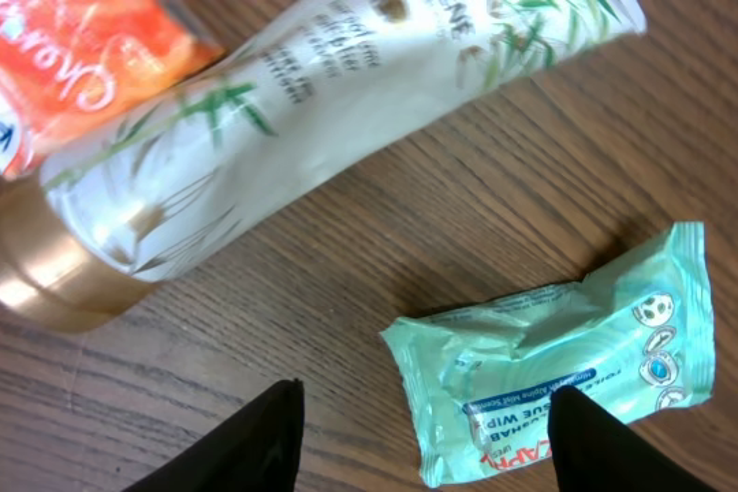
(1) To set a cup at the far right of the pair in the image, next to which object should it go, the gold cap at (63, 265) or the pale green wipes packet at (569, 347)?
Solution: the pale green wipes packet
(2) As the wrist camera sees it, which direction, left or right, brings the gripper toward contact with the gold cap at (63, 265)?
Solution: left
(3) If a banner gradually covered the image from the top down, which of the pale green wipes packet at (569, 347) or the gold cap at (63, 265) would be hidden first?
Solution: the gold cap
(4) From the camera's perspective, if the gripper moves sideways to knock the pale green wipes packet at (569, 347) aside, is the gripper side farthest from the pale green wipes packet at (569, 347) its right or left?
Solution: left
